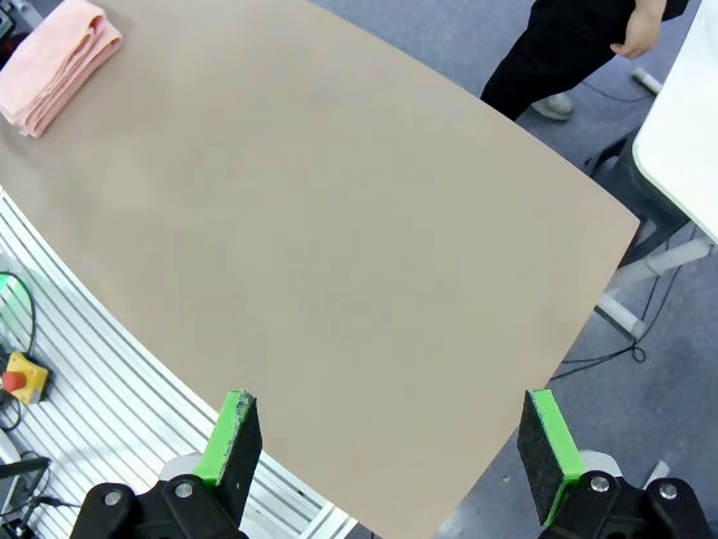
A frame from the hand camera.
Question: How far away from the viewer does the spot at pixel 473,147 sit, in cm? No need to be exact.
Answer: 67

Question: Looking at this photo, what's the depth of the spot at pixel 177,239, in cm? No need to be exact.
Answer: 65

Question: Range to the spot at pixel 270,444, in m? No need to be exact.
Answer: 0.60

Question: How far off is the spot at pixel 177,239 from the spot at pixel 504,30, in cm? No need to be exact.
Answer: 165

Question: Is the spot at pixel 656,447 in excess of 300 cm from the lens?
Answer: No

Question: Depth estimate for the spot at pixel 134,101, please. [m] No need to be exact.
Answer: 0.71

